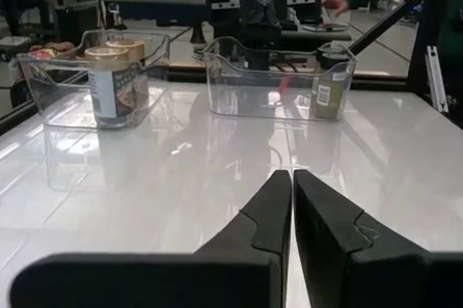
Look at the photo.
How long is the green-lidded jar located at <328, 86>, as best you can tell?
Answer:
12.0 cm
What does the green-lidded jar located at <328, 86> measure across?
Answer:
5.0 cm
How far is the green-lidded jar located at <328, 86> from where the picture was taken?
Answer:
56.2 cm
